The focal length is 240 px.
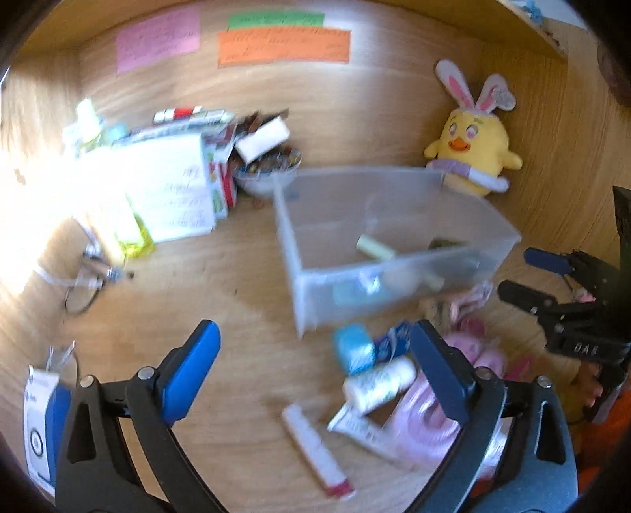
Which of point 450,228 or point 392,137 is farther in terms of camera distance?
point 392,137

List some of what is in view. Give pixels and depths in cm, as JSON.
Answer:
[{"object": "wooden desk", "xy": [245, 308], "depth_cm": 22.4}, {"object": "teal bottle", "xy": [347, 293], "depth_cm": 18.0}, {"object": "whitish tape roll", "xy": [400, 278], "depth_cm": 18.7}, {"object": "white bottle", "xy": [381, 381], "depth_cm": 14.9}, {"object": "white tube", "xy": [316, 450], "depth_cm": 12.6}]

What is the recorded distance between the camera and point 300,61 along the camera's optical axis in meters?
0.290

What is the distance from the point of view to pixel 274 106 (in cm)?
33.5

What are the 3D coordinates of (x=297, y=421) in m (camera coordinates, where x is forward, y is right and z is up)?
(0.142, -0.013, -0.115)

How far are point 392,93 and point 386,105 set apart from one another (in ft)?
0.088

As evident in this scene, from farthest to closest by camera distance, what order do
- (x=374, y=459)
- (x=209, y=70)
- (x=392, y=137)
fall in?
(x=392, y=137) → (x=209, y=70) → (x=374, y=459)

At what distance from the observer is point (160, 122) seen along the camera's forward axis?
0.281 m

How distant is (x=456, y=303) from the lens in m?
0.206

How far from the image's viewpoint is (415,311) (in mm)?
224

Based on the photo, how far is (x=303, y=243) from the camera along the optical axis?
29.1cm

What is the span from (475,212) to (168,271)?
39.4cm

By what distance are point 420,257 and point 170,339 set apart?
9.09 inches

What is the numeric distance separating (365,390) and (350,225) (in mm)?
218

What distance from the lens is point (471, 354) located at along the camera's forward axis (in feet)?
0.505

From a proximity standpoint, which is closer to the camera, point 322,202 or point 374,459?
point 374,459

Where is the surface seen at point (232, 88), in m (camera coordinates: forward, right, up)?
(0.295, -0.130, 0.260)

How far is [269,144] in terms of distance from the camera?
12.20 inches
